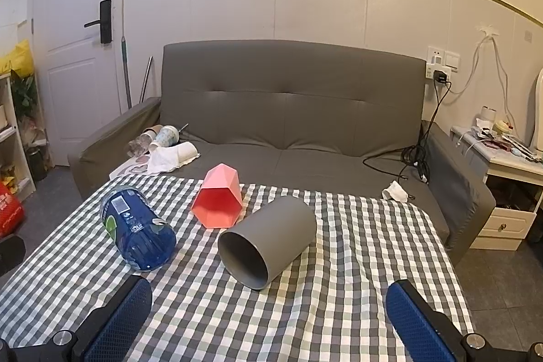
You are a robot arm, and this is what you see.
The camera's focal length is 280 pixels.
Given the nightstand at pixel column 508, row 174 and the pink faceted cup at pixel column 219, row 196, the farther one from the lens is the nightstand.
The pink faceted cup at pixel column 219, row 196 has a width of 6 centimetres.
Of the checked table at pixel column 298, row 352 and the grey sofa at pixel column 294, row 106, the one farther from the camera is the grey sofa.
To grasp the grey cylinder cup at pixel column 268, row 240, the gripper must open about 7 centimetres.
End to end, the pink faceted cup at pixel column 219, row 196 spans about 10 centimetres.
